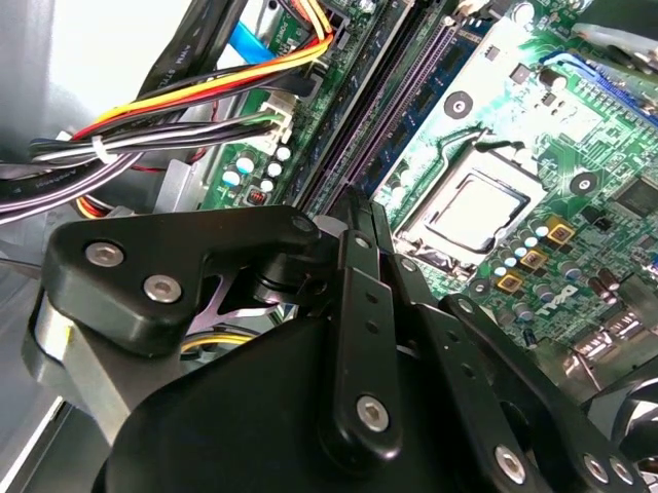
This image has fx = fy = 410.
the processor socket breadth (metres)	0.065
